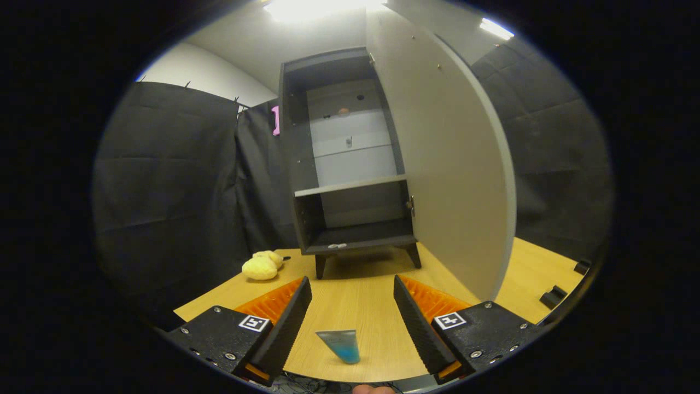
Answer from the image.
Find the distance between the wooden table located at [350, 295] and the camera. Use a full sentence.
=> In camera coordinates, the wooden table located at [350, 295] has a depth of 42.7 cm.
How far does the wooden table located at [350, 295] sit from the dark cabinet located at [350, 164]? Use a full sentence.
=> The straight-line distance between the dark cabinet located at [350, 164] and the wooden table located at [350, 295] is 57.9 cm.
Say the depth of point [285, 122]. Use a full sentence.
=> In camera coordinates, point [285, 122] has a depth of 49.9 cm.
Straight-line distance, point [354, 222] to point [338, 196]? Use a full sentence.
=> The direct distance between point [354, 222] and point [338, 196] works out to 13.8 cm.
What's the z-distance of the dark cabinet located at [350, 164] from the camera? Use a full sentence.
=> The dark cabinet located at [350, 164] lies at roughly 75.2 cm from the camera.
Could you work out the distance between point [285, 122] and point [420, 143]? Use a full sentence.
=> As the crow flies, point [285, 122] to point [420, 143] is 43.0 cm.
